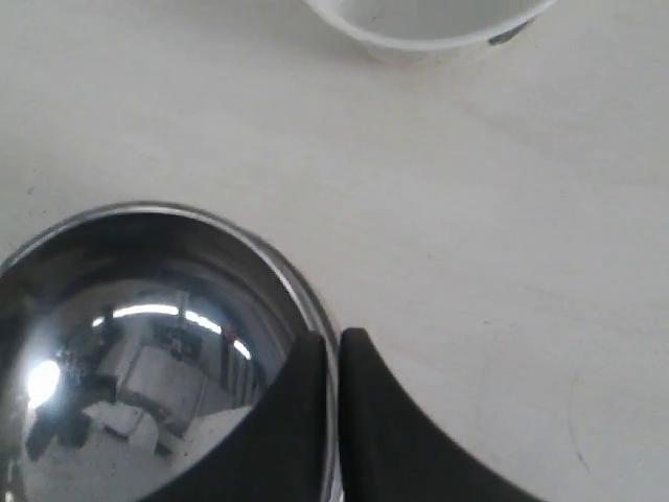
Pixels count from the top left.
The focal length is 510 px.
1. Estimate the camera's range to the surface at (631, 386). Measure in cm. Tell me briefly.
In this image, the depth of the surface at (631, 386) is roughly 19.8 cm.
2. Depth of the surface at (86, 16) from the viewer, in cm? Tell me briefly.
From the viewpoint of this photo, the surface at (86, 16) is 32.7 cm away.
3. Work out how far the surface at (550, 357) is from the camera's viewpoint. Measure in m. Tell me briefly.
The estimated depth of the surface at (550, 357) from the camera is 0.208 m.
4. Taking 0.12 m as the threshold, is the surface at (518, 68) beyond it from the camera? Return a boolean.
True
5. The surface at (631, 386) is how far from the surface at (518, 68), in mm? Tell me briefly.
The surface at (631, 386) lies at a distance from the surface at (518, 68) of about 147 mm.
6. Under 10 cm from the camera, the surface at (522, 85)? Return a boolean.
False
